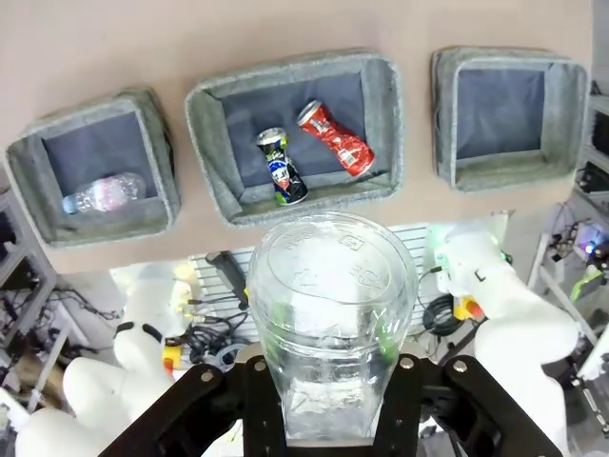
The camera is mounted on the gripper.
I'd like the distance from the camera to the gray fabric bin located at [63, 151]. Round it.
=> About 0.49 meters
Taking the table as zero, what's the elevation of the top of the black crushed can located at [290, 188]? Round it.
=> About 0.06 meters
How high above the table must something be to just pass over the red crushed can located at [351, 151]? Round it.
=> About 0.06 meters
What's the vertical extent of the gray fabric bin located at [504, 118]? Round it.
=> About 0.09 meters
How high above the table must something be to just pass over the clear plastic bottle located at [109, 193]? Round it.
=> About 0.06 meters
